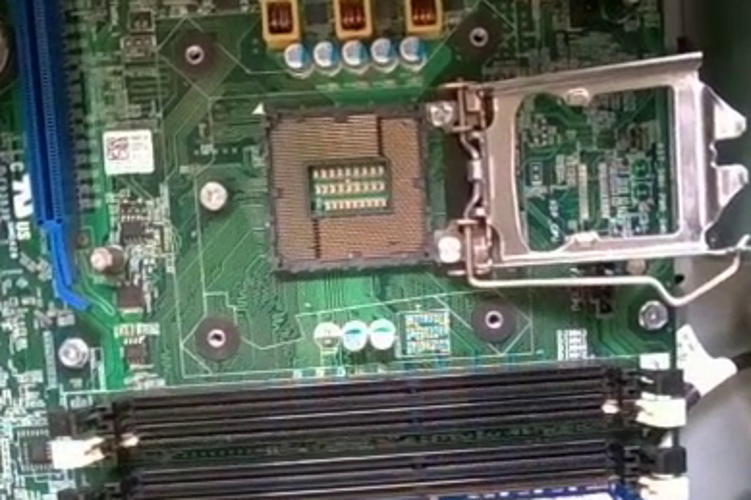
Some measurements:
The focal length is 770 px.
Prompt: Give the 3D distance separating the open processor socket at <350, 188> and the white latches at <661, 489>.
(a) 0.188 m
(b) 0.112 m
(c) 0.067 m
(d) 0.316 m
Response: b

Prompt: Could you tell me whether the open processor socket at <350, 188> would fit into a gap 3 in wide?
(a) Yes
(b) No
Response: a

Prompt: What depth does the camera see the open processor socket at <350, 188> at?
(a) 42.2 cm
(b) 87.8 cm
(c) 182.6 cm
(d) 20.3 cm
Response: d

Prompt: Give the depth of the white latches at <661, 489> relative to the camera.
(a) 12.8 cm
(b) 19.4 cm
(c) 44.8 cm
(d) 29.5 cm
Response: b

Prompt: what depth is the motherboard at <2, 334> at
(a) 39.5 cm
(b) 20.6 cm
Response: b

